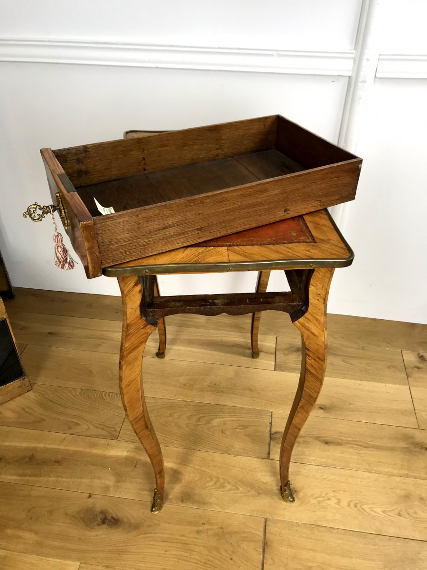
The distance between the lens and the wooden drawer is 116.4cm.
The camera is separated from the desk top by 103.8cm.
A string stretched from the desk top at x=253, y=251 to the small writing desk at x=236, y=253 would measure 2.7cm.
